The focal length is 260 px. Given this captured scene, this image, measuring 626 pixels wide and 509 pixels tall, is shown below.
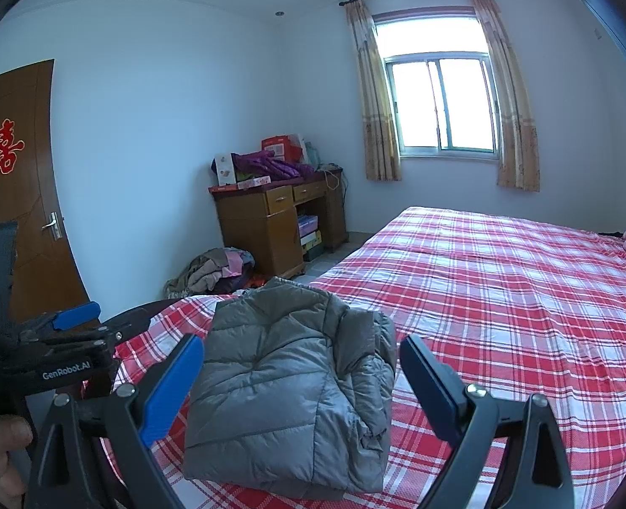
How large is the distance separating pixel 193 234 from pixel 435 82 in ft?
8.102

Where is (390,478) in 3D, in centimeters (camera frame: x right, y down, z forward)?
(9.5, 25.7, 20.7)

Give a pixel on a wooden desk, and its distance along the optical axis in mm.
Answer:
(281, 226), 1837 mm

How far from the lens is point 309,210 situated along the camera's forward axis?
2.366 meters

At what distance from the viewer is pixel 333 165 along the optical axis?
2.449m

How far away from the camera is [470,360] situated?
36.8 cm

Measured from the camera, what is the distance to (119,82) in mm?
1063

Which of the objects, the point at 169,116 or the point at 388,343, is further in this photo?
the point at 169,116

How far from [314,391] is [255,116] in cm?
246.5

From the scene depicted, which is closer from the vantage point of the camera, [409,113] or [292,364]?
[292,364]

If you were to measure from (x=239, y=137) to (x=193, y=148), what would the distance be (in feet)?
1.624

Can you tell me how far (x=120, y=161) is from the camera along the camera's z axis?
1.241 meters

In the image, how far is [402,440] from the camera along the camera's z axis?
0.255 metres

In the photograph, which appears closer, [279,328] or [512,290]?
[279,328]

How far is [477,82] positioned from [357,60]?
1.118m

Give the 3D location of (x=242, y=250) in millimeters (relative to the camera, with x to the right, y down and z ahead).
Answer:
(-529, -29, 1890)

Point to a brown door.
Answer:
(20, 197)

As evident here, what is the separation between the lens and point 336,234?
8.186 feet

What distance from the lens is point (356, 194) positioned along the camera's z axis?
2517 millimetres
